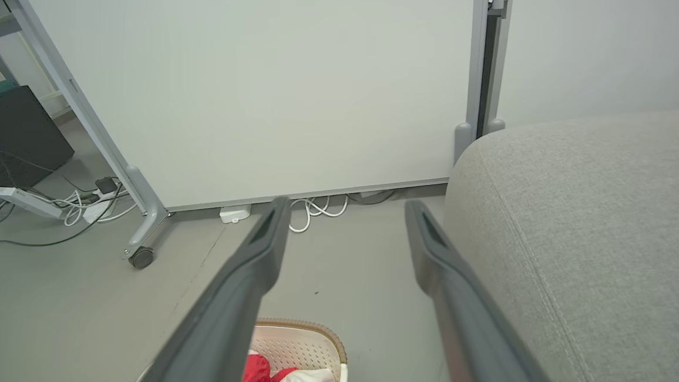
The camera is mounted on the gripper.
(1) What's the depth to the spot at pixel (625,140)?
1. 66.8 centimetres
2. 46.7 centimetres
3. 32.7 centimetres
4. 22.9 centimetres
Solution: 3
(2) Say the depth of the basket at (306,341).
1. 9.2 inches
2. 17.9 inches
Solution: 2
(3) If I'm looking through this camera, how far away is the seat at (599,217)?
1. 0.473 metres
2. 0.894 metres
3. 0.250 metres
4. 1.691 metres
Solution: 3
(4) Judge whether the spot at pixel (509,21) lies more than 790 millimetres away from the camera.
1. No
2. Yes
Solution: 1
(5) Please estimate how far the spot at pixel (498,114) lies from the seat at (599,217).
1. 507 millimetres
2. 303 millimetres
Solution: 1
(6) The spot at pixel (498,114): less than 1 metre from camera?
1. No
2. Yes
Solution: 2
